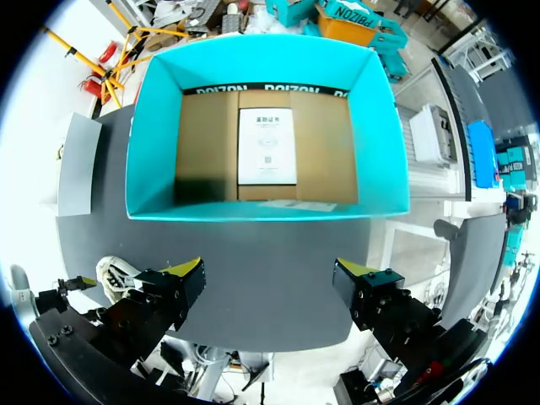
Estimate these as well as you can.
Is the 6 cm opening of the gripper too small for the white label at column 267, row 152? True or false?
true
What vertical direction in the picture is the teal shoebox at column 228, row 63 from the white label, up or down?
up
